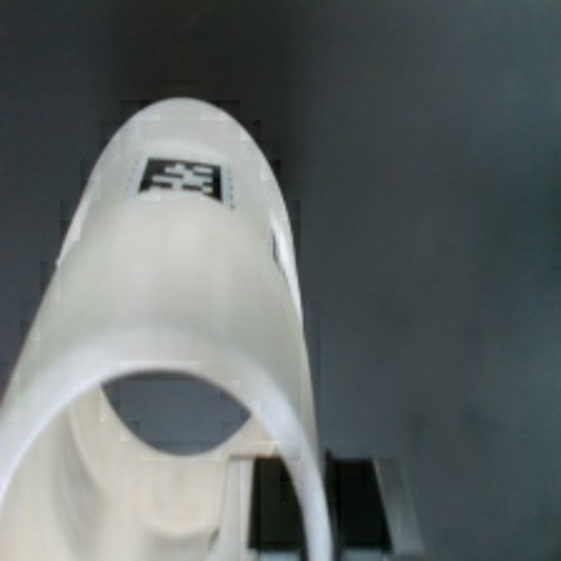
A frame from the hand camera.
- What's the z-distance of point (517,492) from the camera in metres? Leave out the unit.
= 0.233
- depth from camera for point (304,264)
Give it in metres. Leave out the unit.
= 0.204
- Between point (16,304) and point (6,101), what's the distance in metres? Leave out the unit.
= 0.056
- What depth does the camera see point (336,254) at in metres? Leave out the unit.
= 0.204
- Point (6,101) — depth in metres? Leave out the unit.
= 0.184
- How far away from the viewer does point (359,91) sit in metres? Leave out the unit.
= 0.192
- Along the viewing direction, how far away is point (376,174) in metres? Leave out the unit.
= 0.199
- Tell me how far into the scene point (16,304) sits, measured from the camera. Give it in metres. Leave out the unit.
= 0.199
